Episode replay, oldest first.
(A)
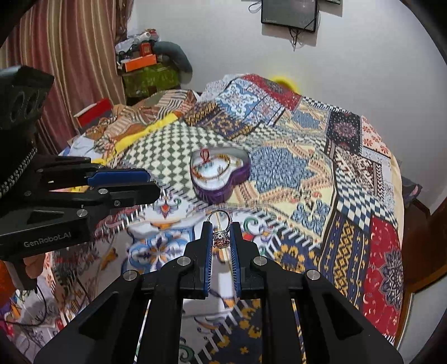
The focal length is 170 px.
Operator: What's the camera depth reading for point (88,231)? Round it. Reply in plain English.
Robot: The distance from the camera to point (88,231) comes out to 8 cm.
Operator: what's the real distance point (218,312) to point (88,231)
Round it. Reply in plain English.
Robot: The actual distance between point (218,312) and point (88,231) is close to 13 cm.
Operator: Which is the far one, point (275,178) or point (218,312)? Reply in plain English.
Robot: Seen from the camera, of point (275,178) and point (218,312) the further one is point (275,178).
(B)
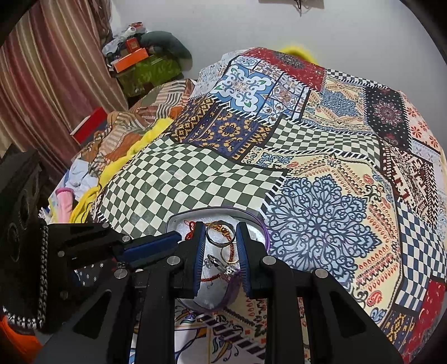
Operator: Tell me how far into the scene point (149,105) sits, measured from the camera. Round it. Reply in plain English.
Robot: In this image, the depth of point (149,105) is roughly 84 cm.
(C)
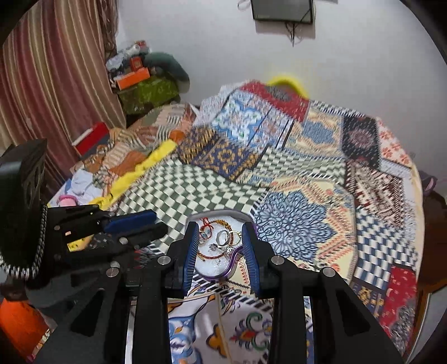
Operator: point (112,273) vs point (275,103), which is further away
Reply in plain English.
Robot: In this photo, of point (112,273) and point (275,103), the more distant one is point (275,103).
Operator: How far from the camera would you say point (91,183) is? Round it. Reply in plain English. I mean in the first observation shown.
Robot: From where the picture was taken, point (91,183) is about 12 cm away.
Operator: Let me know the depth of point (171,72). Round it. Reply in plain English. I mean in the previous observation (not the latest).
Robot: The camera sees point (171,72) at a depth of 128 cm.
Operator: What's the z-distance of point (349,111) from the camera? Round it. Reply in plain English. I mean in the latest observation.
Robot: From where the picture was taken, point (349,111) is about 47 cm away.
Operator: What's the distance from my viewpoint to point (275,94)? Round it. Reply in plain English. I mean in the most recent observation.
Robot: The distance from the camera to point (275,94) is 55 cm.
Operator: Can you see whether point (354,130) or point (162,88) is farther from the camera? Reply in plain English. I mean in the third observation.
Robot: Of point (354,130) and point (162,88), the more remote from the camera is point (162,88).
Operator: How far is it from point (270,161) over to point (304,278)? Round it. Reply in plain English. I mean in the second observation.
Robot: A straight line from point (270,161) to point (304,278) would be 20 cm long.
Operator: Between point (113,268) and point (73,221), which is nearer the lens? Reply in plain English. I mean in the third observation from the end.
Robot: In the comparison between point (73,221) and point (113,268), the closer to the camera is point (73,221).
